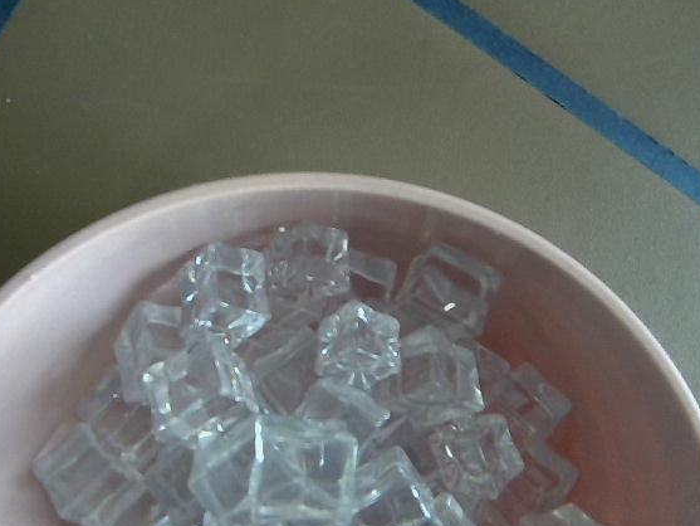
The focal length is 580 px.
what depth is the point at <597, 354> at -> Roughly 0.151 meters from the viewpoint.
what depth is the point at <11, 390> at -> Roughly 0.152 meters from the viewpoint.
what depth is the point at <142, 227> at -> Roughly 0.129 meters from the viewpoint.
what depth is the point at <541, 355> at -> Roughly 0.176 meters from the viewpoint.
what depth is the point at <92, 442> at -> Roughly 0.178 meters from the viewpoint.
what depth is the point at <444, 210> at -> Roughly 0.126 meters from the viewpoint.
